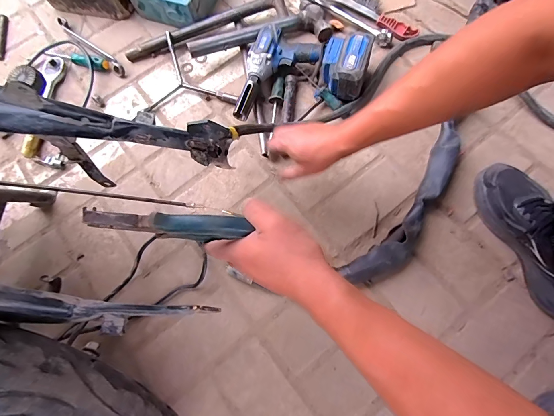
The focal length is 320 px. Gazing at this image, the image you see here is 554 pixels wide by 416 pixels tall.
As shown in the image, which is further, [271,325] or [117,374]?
[271,325]

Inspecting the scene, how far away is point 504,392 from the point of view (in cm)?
23.3

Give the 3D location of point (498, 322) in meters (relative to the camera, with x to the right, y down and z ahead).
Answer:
(0.360, 0.186, 0.513)

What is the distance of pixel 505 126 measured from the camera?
60.4 cm

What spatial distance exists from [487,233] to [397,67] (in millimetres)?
390

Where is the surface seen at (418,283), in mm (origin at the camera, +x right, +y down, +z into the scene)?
(241, 128, 538)

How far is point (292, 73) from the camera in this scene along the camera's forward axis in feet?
2.18

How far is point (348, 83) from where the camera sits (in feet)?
1.95

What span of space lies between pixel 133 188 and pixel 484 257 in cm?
66.3

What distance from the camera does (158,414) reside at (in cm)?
29.6

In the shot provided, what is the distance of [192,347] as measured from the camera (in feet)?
1.73

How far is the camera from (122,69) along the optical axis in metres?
0.71

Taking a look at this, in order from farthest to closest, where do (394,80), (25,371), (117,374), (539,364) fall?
1. (394,80)
2. (539,364)
3. (117,374)
4. (25,371)

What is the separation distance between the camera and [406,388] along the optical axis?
0.23 meters

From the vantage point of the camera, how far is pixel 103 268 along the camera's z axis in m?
0.59

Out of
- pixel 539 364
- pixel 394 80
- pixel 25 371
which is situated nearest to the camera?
pixel 25 371

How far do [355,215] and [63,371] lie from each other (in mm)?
473

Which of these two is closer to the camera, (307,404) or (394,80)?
(307,404)

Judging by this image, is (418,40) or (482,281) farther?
(418,40)

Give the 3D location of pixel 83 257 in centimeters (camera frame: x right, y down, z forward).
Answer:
(-36.2, 9.3, 59.1)

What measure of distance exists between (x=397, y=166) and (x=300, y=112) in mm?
226

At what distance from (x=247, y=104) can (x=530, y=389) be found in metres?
0.67

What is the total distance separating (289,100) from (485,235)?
44.2 cm
